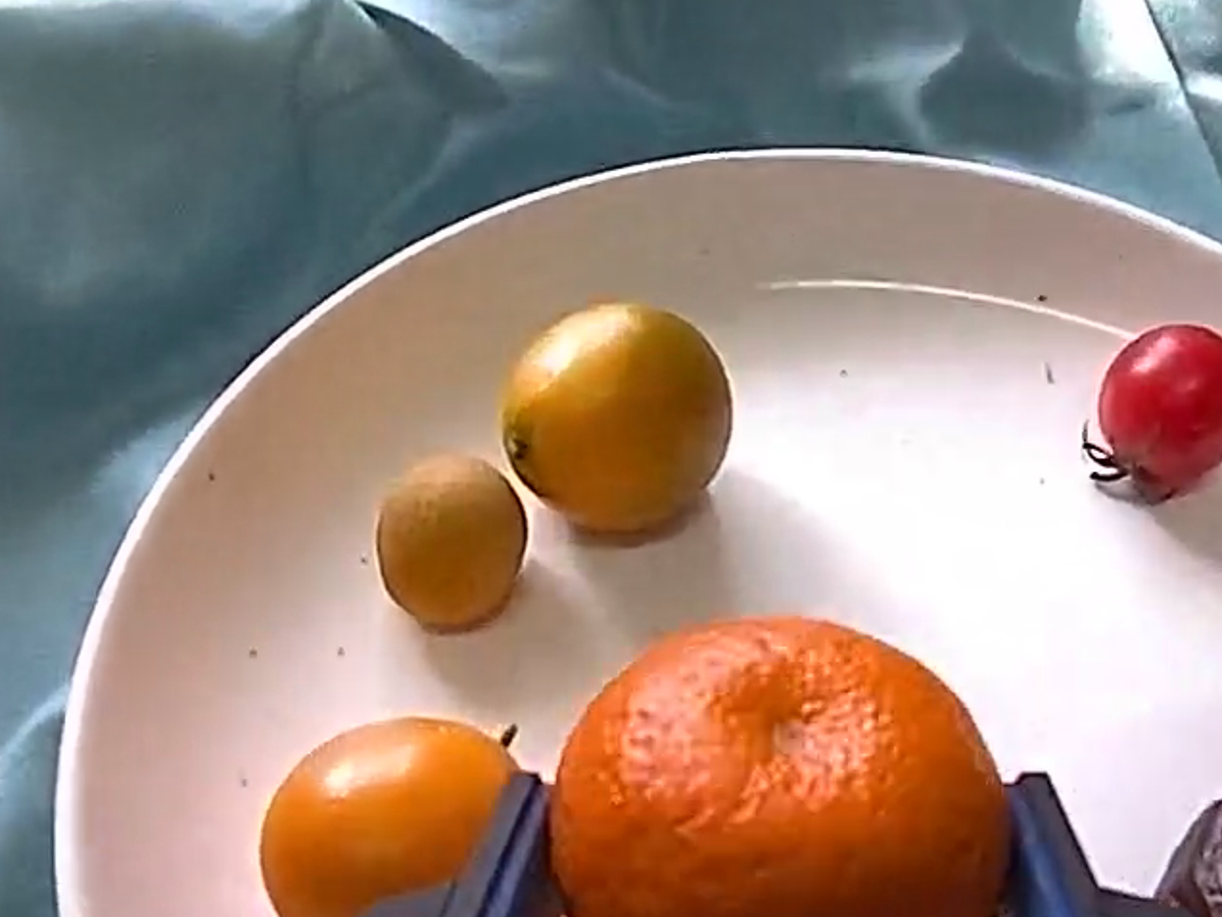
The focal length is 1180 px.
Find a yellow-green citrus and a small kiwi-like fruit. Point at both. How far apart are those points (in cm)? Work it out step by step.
Yellow-green citrus: pixel (614, 415), depth ≈ 19.0 cm
Small kiwi-like fruit: pixel (451, 540), depth ≈ 18.5 cm
Difference across the image ≈ 3.3 cm
Depth difference = 19.0 - 18.5 = 0.5 cm
Straight-line distance = √(difference across the image² + depth difference²) = √(3.3² + 0.5²) = 3.3 cm
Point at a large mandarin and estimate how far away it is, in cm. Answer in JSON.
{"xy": [777, 837], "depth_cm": 9.8}
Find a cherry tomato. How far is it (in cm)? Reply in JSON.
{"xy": [1171, 411], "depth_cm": 21.4}
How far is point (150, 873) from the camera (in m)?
0.140
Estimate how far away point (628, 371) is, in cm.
19.1
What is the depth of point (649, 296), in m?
0.234
